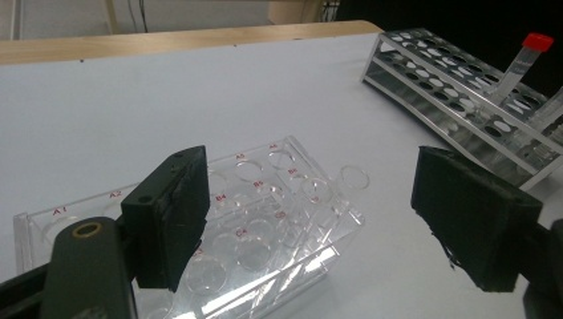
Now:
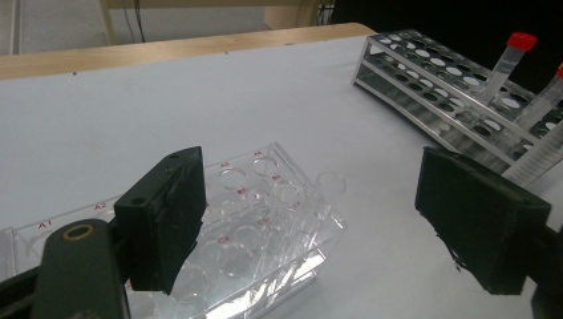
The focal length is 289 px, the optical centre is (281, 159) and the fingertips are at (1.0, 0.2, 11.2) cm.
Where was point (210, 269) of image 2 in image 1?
[225, 261]
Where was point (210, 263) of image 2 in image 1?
[225, 256]
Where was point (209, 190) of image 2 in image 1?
[219, 186]
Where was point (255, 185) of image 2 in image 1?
[271, 178]
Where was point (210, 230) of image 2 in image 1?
[223, 222]
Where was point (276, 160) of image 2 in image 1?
[292, 153]
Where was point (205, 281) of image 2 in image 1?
[218, 273]
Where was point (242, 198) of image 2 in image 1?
[258, 191]
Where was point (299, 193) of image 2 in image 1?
[316, 187]
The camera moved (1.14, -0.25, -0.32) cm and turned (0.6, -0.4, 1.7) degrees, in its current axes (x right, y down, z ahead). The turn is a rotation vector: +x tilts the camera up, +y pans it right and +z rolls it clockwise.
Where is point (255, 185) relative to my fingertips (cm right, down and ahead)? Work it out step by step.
Match in image 1: (271, 178)
Lens distortion: small
Corrected for the turn = (271, 178) rotated by (-0.6, 0.4, -1.7) degrees = (274, 181)
Disparity in x = 274 - 255 = 19 px
Pixels from centre = 274 - 281 = -7 px
Depth = (focal length · move right - pixels from centre · move ahead) / disparity = (289 · 1.14 - (-7) · (-0.32)) / 19 = (329.46 - 2.24) / 19 = 327.22 / 19 = 17.2 cm
Right of the camera = (x - centre x) · depth / focal length = (255 - 281) · 17.2 / 289 = -1.5 cm
Down from the camera = (y - centre y) · depth / focal length = (185 - 159) · 17.2 / 289 = 1.5 cm
From the fingertips = (right, down, depth) - fingertips = (-1.5, 1.5, 17.2) - (1.0, 0.2, 11.2) = (-2.5, 1.3, 6.0) cm
Between the fingers? no
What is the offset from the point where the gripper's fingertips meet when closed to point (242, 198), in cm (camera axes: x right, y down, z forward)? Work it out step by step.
Match in image 1: (258, 191)
Lens distortion: small
Corrected for the turn = (258, 191) rotated by (-0.6, 0.4, -1.7) degrees = (261, 195)
Disparity in x = 261 - 242 = 19 px
Pixels from centre = 261 - 281 = -20 px
Depth = (focal length · move right - pixels from centre · move ahead) / disparity = (289 · 1.14 - (-20) · (-0.32)) / 19 = (329.46 - 6.4) / 19 = 323.06 / 19 = 17.0 cm
Right of the camera = (x - centre x) · depth / focal length = (242 - 281) · 17.0 / 289 = -2.3 cm
Down from the camera = (y - centre y) · depth / focal length = (198 - 159) · 17.0 / 289 = 2.3 cm
From the fingertips = (right, down, depth) - fingertips = (-2.3, 2.3, 17.0) - (1.0, 0.2, 11.2) = (-3.3, 2.1, 5.8) cm
Between the fingers? no
